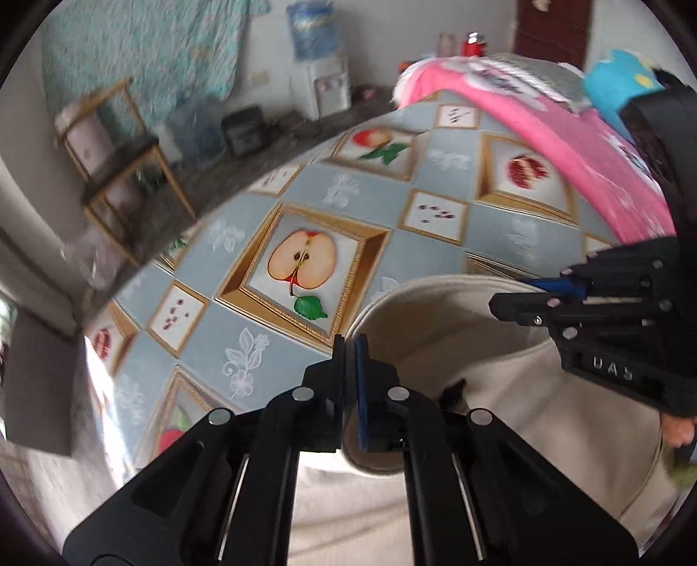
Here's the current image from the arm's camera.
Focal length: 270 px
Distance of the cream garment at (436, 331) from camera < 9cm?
No
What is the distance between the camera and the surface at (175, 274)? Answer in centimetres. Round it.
25cm
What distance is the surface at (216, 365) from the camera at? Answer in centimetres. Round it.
19cm
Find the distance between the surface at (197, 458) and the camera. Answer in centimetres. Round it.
5cm
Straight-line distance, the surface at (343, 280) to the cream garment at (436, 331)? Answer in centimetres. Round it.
10cm
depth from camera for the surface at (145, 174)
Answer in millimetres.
1113mm
